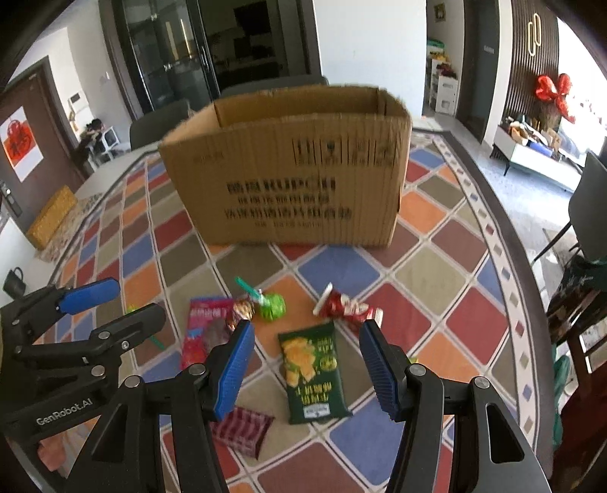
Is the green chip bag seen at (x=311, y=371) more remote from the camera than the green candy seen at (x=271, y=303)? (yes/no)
no
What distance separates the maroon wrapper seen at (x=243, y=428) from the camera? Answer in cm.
15.3 cm
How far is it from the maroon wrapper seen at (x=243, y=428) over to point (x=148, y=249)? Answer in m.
0.295 m
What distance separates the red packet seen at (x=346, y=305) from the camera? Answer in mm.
203 mm
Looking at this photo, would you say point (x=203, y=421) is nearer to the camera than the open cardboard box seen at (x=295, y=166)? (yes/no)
yes
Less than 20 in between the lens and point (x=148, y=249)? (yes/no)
yes
